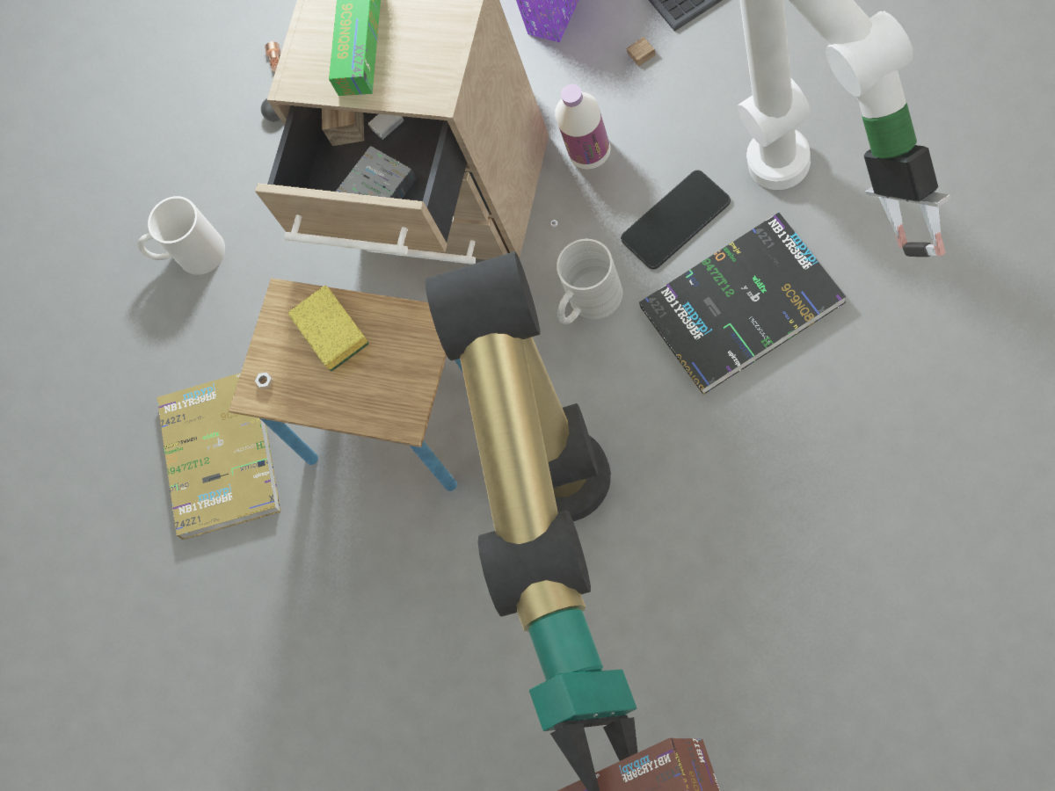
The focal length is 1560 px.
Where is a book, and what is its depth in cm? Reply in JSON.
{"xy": [742, 302], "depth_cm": 221.8}
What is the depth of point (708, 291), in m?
2.235
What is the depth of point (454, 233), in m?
2.265
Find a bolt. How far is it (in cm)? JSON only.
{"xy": [272, 54], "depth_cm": 253.0}
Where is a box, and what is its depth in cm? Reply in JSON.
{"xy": [378, 177], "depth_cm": 206.3}
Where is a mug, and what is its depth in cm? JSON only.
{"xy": [588, 272], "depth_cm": 230.0}
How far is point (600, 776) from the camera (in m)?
1.707
